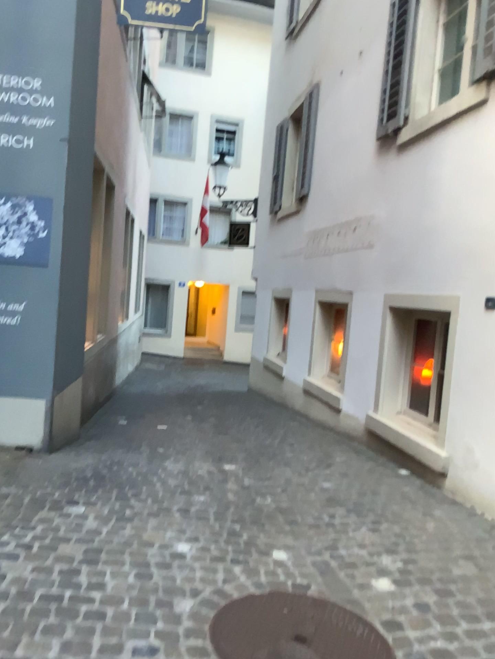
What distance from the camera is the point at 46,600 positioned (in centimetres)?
209

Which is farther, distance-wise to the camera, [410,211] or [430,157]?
[410,211]

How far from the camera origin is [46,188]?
4.02 meters

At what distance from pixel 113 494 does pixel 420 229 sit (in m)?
3.23

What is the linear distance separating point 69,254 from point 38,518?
2.08 m

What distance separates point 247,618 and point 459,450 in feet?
7.79

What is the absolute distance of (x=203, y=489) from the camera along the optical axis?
357 cm

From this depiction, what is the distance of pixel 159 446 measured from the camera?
4.55m

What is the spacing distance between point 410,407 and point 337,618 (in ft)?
9.86

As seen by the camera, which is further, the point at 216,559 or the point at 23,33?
the point at 23,33

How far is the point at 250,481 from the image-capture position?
152 inches

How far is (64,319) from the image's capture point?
163 inches

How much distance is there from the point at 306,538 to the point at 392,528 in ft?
1.81

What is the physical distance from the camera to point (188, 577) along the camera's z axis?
241cm

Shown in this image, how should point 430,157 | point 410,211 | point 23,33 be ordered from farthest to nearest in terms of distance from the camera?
point 410,211 → point 430,157 → point 23,33

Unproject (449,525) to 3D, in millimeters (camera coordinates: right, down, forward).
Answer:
(1196, 1167, 3263)

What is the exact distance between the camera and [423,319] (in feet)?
15.8

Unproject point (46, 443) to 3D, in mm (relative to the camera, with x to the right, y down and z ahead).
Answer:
(-1488, 842, 4052)

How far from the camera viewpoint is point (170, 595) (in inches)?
88.5

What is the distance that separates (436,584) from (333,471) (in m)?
1.74

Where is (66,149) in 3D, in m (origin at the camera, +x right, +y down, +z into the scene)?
(-1.34, -1.34, 4.03)

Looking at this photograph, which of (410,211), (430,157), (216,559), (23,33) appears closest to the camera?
(216,559)
